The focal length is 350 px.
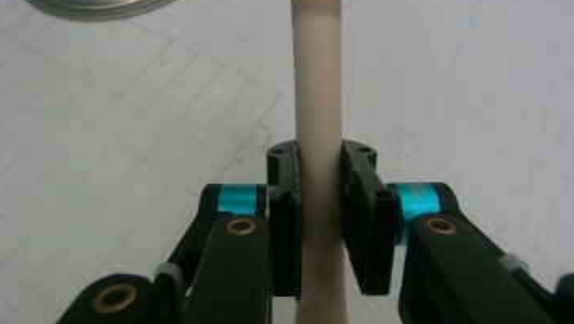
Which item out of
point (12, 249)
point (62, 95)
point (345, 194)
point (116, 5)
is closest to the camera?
point (345, 194)

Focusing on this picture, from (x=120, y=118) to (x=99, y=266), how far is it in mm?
78

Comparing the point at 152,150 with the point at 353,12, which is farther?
the point at 353,12

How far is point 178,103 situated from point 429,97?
0.452 feet

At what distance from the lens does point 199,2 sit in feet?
0.746

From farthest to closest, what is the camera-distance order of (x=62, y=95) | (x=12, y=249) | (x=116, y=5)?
1. (x=116, y=5)
2. (x=62, y=95)
3. (x=12, y=249)

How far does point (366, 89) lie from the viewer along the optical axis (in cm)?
19.5

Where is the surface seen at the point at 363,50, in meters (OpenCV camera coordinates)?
(0.045, -0.066, 0.208)

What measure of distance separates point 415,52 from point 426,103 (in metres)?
0.037

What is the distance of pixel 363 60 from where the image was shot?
204mm

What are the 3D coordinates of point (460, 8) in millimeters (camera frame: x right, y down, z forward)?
(111, -98, 224)

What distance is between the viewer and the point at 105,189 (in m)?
0.168

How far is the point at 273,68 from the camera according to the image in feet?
0.662

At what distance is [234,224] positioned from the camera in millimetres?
71

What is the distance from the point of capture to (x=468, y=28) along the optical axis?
216 millimetres

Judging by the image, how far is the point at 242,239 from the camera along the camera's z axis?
2.58 inches

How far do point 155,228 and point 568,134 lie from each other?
0.693 ft

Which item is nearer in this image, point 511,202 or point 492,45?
point 511,202

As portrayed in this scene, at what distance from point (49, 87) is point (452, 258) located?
0.727ft

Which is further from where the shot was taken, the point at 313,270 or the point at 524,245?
the point at 524,245

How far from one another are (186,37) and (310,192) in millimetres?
158

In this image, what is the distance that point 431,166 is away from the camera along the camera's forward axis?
17.4cm

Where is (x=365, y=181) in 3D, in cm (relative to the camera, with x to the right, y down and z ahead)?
(1.8, 0.4, 8.2)
